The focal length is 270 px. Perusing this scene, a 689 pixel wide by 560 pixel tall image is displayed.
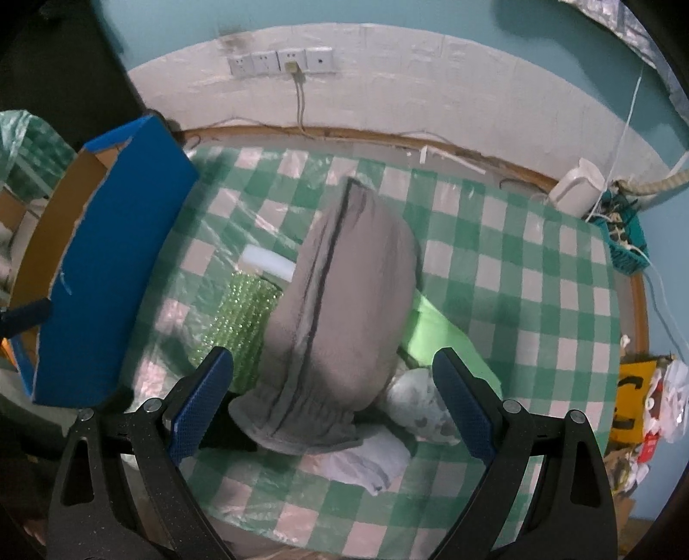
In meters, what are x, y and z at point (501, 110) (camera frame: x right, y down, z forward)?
(0.489, -0.491, 0.541)

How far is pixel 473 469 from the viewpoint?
175 millimetres

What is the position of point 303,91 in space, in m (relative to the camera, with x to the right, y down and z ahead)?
(-0.092, -0.586, 0.681)

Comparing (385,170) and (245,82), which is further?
(245,82)

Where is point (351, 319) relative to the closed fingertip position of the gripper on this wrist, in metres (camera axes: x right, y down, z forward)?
(0.010, -0.011, 0.039)

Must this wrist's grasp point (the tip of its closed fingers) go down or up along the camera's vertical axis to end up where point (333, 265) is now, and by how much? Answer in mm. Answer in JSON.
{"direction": "up", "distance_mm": 46}

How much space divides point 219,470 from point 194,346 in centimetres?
12.3

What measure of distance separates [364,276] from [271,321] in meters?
0.070

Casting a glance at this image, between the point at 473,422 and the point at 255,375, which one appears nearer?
the point at 473,422

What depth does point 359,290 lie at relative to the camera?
0.176 meters

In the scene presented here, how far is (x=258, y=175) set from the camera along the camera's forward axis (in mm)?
288

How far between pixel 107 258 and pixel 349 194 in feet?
0.784

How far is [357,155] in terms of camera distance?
31.27 inches

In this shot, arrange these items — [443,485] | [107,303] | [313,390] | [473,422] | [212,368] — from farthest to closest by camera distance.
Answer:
1. [107,303]
2. [443,485]
3. [313,390]
4. [212,368]
5. [473,422]

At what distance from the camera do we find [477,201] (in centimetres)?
25.8

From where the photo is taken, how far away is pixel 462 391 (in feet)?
0.260

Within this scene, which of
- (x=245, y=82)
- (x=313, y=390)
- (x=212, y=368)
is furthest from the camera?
(x=245, y=82)

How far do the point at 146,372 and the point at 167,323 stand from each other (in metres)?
0.059

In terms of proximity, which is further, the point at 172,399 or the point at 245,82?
the point at 245,82

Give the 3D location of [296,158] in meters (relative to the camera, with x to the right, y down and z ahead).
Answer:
(-0.042, -0.140, 0.286)

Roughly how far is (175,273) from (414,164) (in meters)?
0.757

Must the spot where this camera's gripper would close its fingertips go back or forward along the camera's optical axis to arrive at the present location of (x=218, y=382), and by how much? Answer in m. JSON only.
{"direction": "back", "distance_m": 0.037}

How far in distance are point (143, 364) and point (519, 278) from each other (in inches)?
16.20

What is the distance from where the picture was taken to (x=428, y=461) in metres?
0.185

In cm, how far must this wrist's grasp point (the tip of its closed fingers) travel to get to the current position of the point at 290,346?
3.8

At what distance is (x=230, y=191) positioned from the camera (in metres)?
0.282

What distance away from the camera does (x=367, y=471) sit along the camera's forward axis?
154mm
